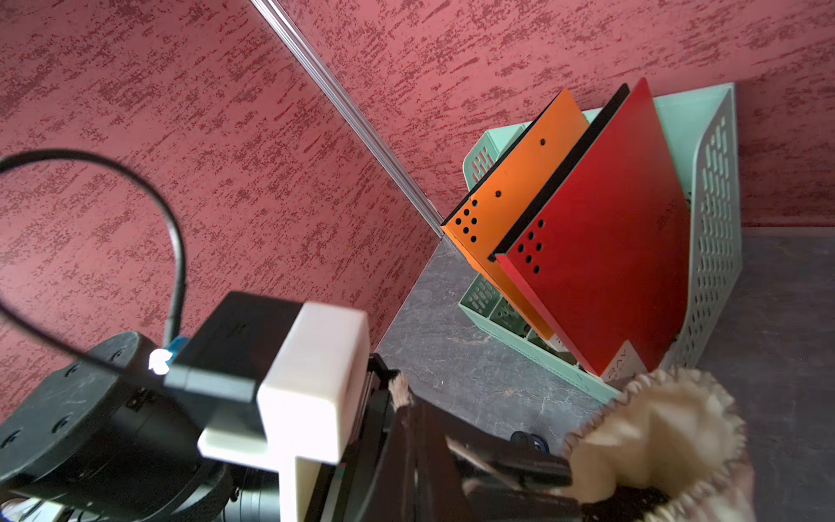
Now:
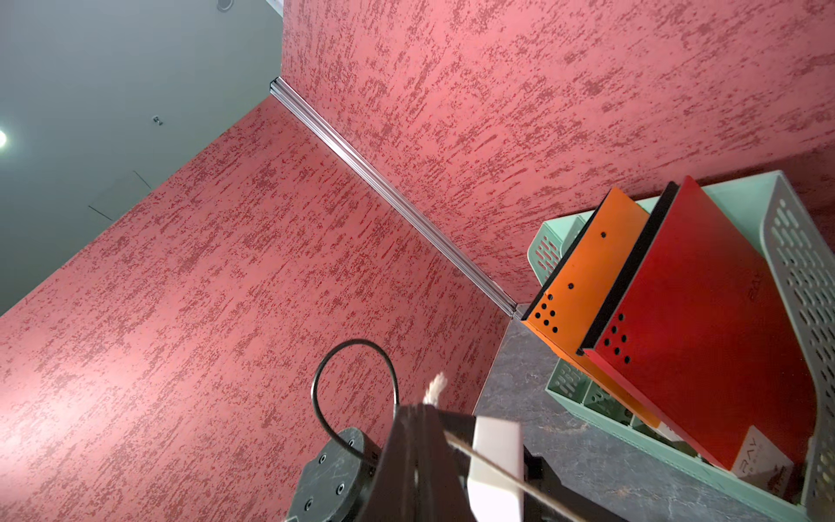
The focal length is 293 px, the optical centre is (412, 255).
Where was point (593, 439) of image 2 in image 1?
[493, 349]
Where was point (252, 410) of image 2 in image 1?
[126, 307]
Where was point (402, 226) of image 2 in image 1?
[332, 118]
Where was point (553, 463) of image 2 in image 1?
[453, 369]
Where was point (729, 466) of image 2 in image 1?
[600, 372]
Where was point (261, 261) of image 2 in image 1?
[131, 124]
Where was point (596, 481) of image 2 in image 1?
[488, 384]
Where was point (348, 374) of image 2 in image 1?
[254, 277]
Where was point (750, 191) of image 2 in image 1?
[696, 107]
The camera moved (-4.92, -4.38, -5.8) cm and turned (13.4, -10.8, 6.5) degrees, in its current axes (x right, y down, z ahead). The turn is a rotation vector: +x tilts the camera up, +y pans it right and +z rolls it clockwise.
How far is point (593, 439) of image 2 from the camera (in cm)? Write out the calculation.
Match in image 1: (493, 349)
Lens distortion: small, but non-square pixels can throw off triangulation
Depth ~ 54.2 cm
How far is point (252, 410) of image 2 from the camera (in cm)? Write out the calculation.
Match in image 1: (126, 307)
Lens distortion: small, but non-square pixels can throw off triangulation
Depth ~ 64.6 cm
